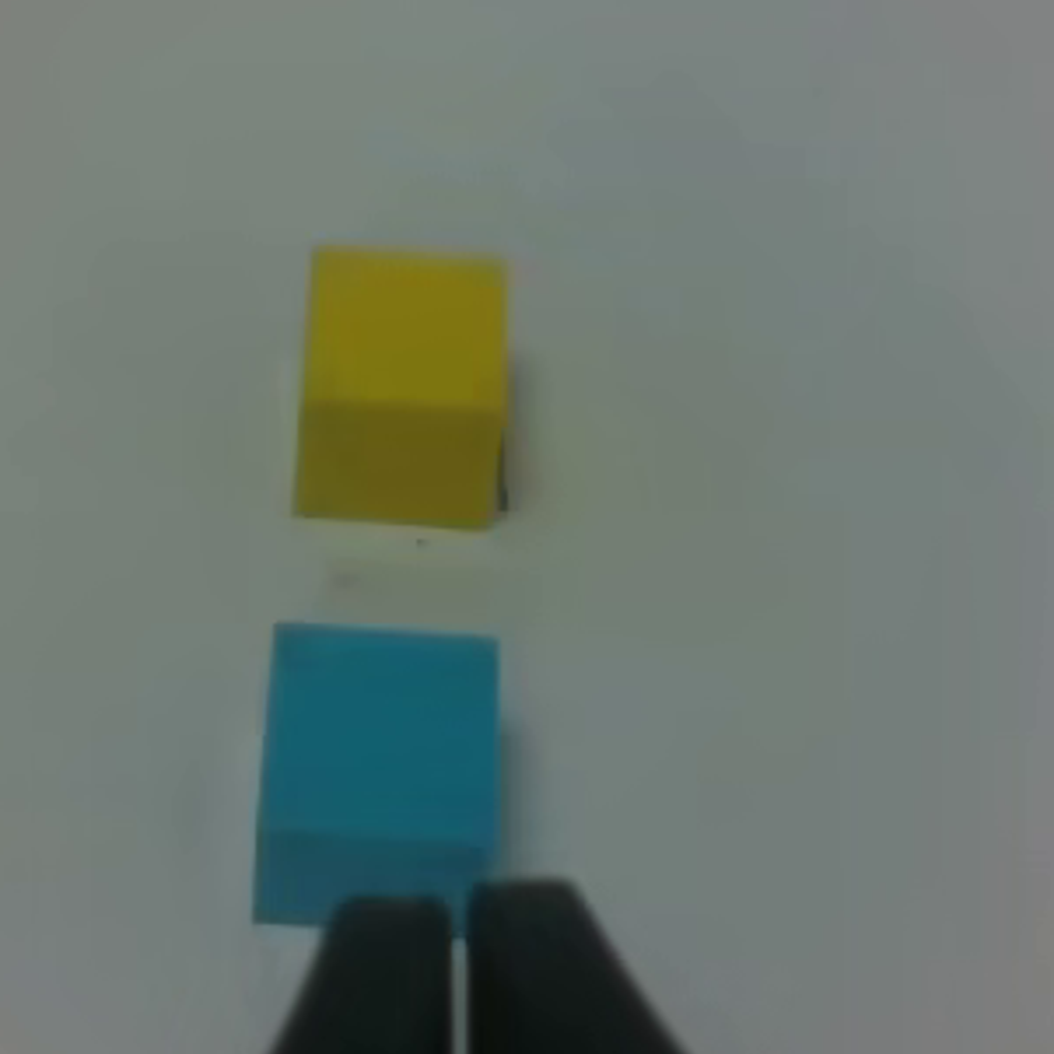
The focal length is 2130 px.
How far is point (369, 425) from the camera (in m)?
0.41
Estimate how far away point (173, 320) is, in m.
0.46
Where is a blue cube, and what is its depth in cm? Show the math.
Position in the image: (379, 775)
Endpoints: (264, 772), (502, 788)
Span in the image = sqrt((502 - 264)^2 + (788 - 772)^2) = 239 px
Real span: about 4.0 cm
Depth = focal length * real span / span in the image = 2130 * 4.0 / 239 = 35.6 cm
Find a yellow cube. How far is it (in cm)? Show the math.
Position in the image: (397, 390)
Endpoints: (396, 522), (416, 253)
Span in the image = sqrt((416 - 396)^2 + (522 - 253)^2) = 270 px
Real span: about 5.4 cm
Depth = focal length * real span / span in the image = 2130 * 5.4 / 270 = 42.6 cm
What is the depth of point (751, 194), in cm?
50.1
